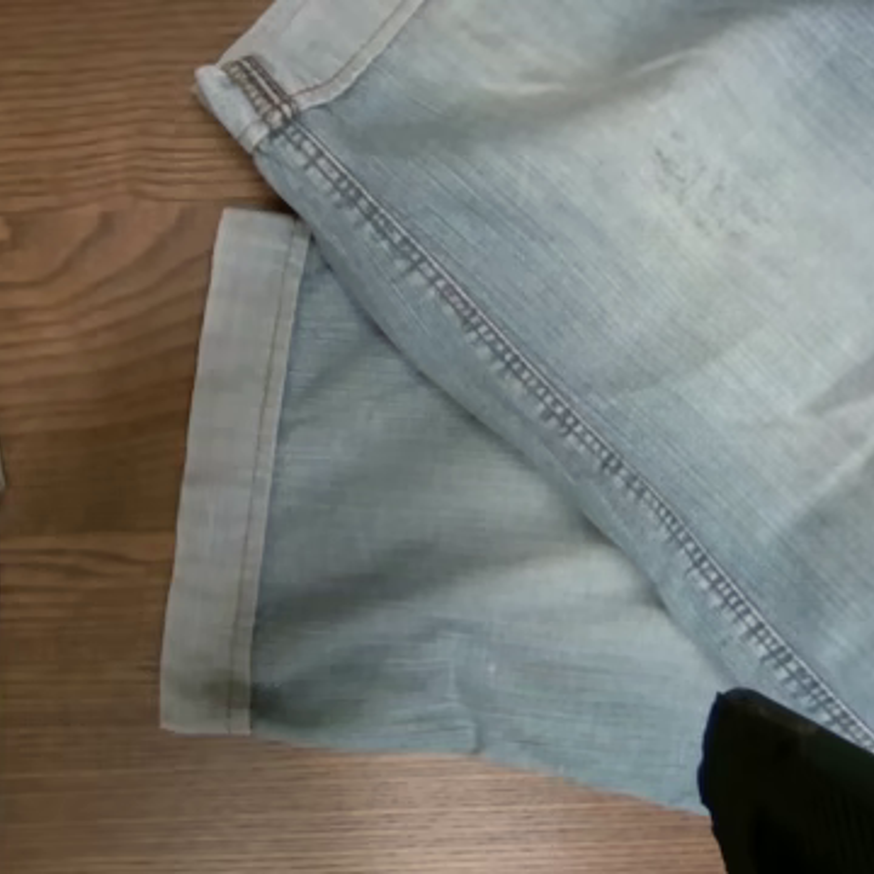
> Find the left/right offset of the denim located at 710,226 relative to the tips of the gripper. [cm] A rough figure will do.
right 14 cm
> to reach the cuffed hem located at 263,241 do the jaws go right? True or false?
false
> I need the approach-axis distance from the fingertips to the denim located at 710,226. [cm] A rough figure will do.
approx. 23 cm
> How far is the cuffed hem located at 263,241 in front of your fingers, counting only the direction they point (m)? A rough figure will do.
approx. 0.23 m
